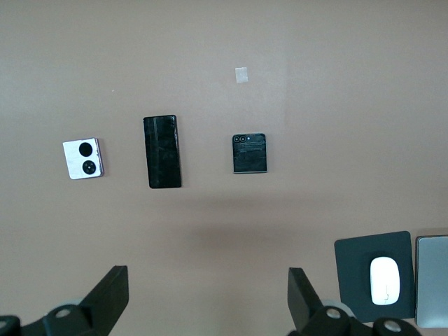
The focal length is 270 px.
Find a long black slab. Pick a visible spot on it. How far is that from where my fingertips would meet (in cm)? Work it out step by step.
Where the fingertips would meet: at (209, 273), depth ≈ 16.4 cm
Long black slab: at (163, 152), depth ≈ 58.9 cm
Ahead = object depth - fingertip depth = 58.9 - 16.4 = 42.5 cm
Right of the fingertips ≈ -12.6 cm
Down from the fingertips ≈ -10.3 cm
Straight-line distance = √(ahead² + right² + down²) = √(42.5² + (-12.6)² + (-10.3)²) = 45.5 cm
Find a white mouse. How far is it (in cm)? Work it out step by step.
Location: (384, 280)
Opposite edges: (370, 281), (399, 280)
Span in the image = √((399 - 370)² + (281 - 280)²) = 29 px
Physical span ≈ 5.9 cm
Distance = focal length · physical span / span in the image = 270 · 5.9 / 29 = 54.9 cm
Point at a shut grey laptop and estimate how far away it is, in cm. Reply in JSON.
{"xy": [432, 280], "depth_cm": 58.2}
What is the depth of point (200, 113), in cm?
57.9
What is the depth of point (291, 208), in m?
0.592
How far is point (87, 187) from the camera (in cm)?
61.9
